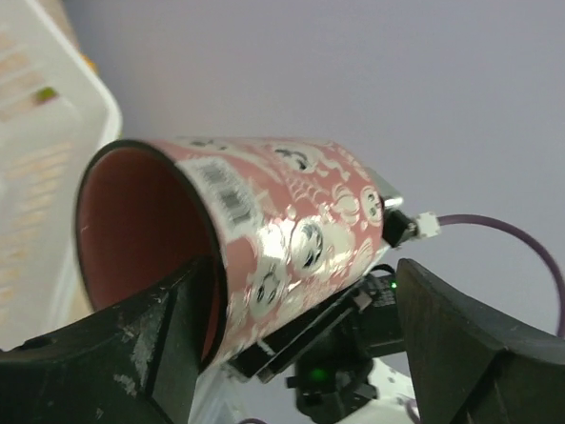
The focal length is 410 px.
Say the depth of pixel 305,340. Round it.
About 0.27 m.
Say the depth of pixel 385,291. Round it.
About 0.33 m.
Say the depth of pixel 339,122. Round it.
About 0.73 m.
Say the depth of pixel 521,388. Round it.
About 0.06 m.
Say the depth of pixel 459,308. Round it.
About 0.09 m.
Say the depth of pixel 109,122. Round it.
About 0.46 m.
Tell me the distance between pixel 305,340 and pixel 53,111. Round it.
About 0.38 m.
